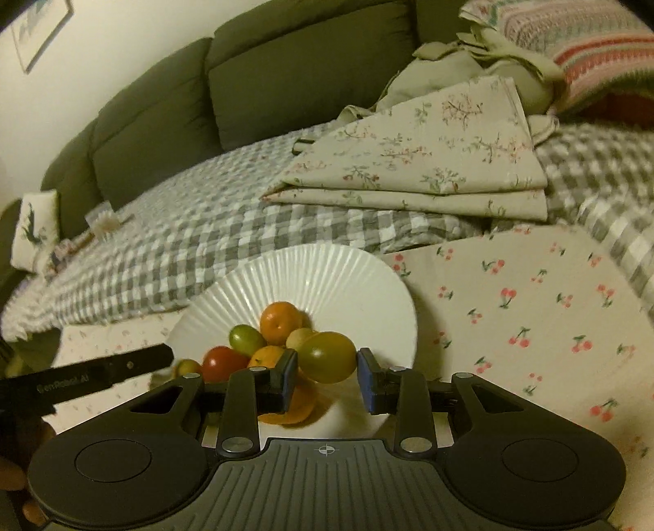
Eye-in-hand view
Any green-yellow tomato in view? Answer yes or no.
Yes.
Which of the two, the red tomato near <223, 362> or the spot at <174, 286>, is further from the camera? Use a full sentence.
For the red tomato near <223, 362> versus the spot at <174, 286>, the deeper object is the spot at <174, 286>.
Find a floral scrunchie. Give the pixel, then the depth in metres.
The camera can't see the floral scrunchie from here.
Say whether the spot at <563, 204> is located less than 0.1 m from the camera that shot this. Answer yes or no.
No.
